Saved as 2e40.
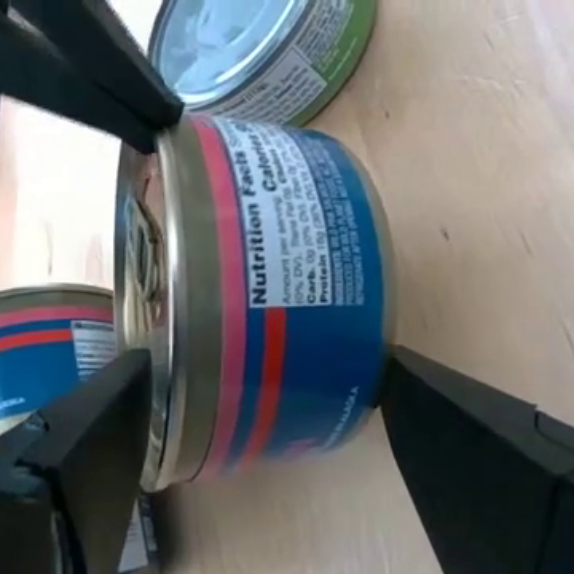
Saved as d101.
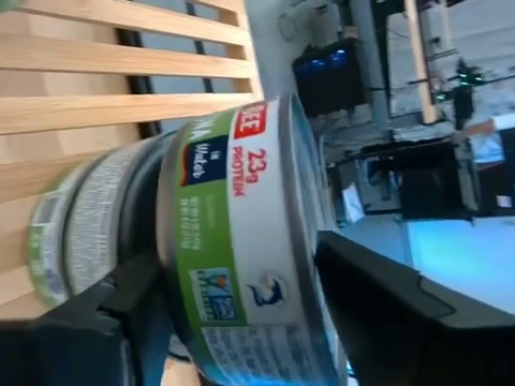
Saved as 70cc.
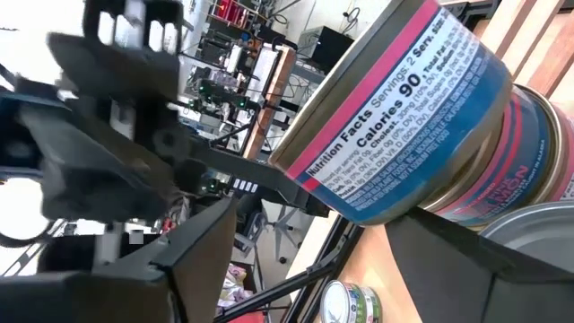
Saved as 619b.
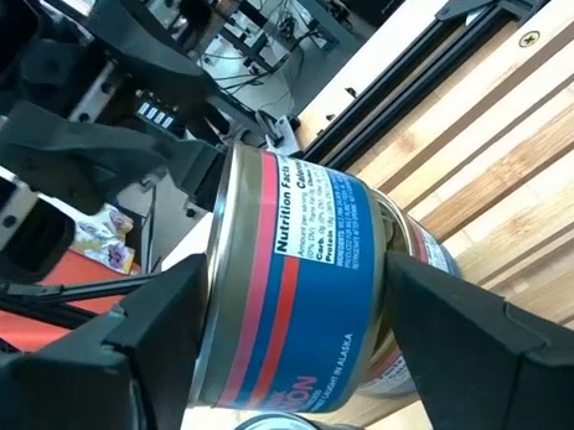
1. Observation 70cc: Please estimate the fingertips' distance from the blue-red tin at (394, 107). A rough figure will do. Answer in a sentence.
The separation between the fingertips and the blue-red tin at (394, 107) measures 5 centimetres.
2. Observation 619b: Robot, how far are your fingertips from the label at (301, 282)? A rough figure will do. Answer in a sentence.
The Euclidean distance from the gripper fingertips to the label at (301, 282) is 1 centimetre.
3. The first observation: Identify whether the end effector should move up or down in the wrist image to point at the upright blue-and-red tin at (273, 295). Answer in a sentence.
Judging by the wrist camera, the tool tip reaches alignment with the upright blue-and-red tin at (273, 295) by moving up.
